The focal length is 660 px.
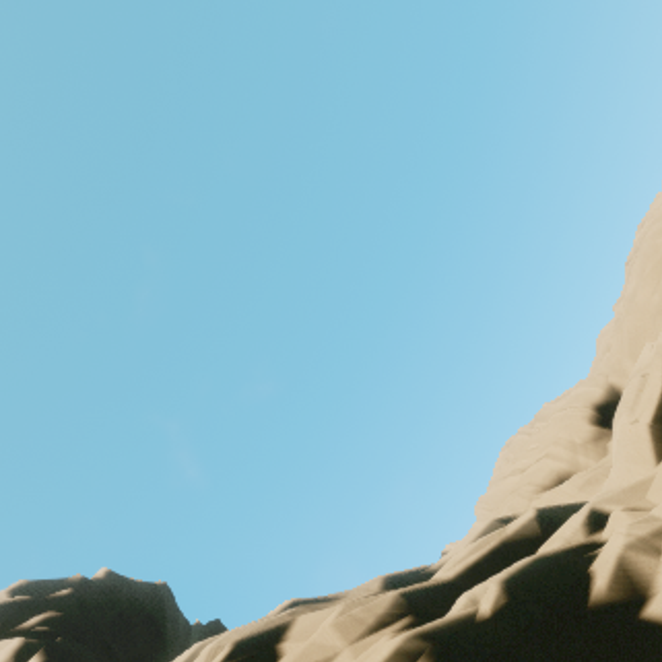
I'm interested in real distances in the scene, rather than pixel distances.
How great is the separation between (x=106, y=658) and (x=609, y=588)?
34373 mm

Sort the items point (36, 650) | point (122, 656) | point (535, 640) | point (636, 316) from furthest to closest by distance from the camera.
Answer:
1. point (122, 656)
2. point (36, 650)
3. point (636, 316)
4. point (535, 640)

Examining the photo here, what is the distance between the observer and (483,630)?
1060 centimetres

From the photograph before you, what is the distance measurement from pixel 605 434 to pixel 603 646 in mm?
18187

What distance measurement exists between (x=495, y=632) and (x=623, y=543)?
2.53 m

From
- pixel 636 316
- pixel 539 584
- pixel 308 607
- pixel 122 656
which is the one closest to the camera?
pixel 539 584

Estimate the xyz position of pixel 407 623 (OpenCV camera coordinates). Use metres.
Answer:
(1.39, 5.49, 11.89)

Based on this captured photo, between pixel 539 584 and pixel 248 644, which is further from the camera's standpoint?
pixel 248 644

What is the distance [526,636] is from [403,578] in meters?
4.73

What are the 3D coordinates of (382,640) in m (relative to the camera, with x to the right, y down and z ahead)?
(0.89, 5.52, 11.27)

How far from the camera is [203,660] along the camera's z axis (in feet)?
43.8

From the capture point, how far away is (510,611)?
35.2ft

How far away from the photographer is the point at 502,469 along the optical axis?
3121 centimetres

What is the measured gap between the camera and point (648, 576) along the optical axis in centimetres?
1030

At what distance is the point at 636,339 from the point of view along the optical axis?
26.2 m

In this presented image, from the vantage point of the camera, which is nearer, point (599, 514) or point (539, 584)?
point (539, 584)

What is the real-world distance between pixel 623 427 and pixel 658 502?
2217 mm

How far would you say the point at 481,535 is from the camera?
15210 millimetres

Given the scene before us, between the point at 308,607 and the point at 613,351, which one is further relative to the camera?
the point at 613,351

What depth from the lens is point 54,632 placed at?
117 ft

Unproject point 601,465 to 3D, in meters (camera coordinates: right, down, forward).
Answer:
(9.71, 5.00, 23.94)

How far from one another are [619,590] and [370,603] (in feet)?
15.3

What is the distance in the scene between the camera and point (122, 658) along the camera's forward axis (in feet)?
125
